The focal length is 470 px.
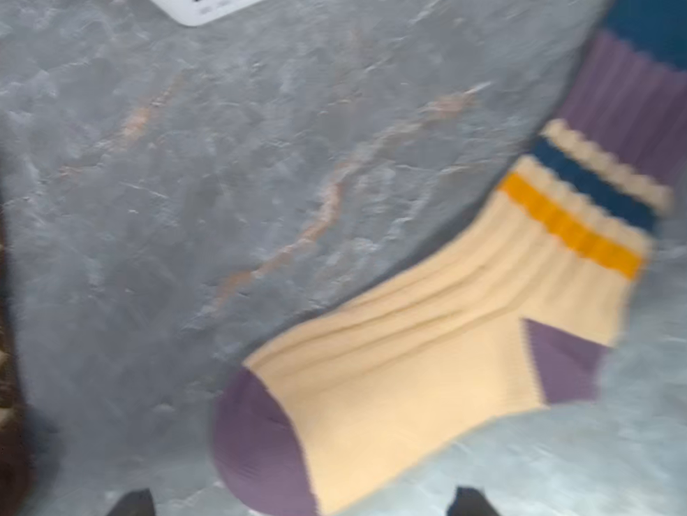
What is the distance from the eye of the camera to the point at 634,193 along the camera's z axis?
0.240m

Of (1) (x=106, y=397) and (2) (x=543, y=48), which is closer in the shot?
(1) (x=106, y=397)

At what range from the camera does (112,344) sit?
0.223 meters

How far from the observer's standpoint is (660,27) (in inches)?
9.94

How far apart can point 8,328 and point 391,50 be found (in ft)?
0.789

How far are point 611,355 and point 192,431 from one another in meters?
0.197

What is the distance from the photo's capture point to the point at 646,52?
252 mm

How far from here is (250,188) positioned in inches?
9.35

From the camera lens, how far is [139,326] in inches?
8.84

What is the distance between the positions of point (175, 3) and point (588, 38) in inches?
8.24

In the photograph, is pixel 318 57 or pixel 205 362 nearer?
pixel 205 362

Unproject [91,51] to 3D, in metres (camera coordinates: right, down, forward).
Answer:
(-0.142, -0.109, 0.247)

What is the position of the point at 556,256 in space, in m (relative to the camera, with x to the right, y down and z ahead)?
(0.098, -0.001, 0.235)

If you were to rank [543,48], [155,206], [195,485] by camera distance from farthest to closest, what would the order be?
[543,48]
[155,206]
[195,485]

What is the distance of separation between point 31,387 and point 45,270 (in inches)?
2.17

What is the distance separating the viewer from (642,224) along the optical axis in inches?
9.35

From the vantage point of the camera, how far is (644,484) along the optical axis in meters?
0.223

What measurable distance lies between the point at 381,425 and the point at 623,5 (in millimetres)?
229

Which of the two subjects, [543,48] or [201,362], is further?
[543,48]

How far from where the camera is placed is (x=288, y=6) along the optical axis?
0.255 m

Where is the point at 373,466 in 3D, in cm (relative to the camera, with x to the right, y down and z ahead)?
(1.2, 8.8, 21.9)

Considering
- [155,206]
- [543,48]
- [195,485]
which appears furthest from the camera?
[543,48]

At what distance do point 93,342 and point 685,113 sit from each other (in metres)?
0.308
